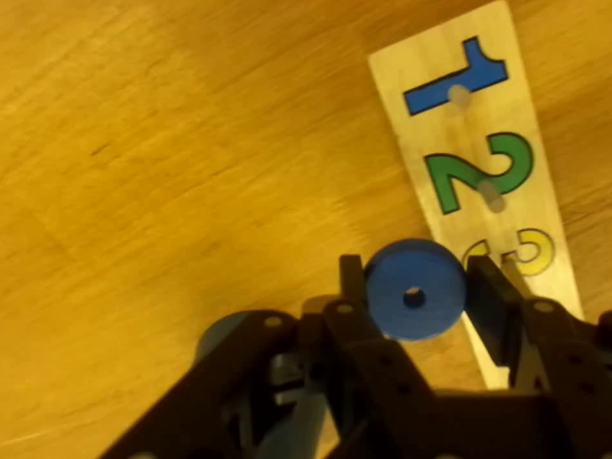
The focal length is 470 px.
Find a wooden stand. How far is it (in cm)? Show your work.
Location: (471, 149)
Opposite edges: (413, 191), (547, 157)
Span in pixels = √((547 - 413)² + (191 - 157)²) = 138 px
Physical span ≈ 5.8 cm
Depth = focal length × physical span / span in pixels = 470 × 5.8 / 138 = 19.8 cm
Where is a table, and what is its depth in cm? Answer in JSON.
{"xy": [148, 225], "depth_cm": 22.7}
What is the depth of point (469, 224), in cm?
21.6
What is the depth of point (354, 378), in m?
0.096
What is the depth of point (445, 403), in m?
0.091
